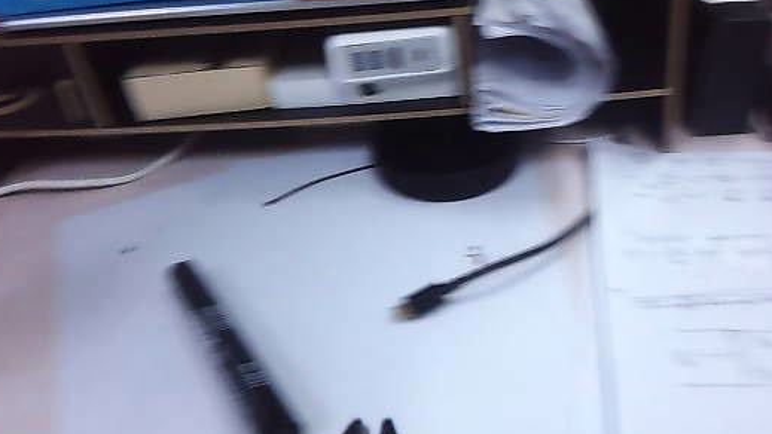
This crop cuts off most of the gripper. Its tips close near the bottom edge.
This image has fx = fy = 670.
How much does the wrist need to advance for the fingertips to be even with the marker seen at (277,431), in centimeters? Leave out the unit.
10.9

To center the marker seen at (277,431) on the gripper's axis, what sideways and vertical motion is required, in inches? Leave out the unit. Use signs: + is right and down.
(-2.2, 5.7)

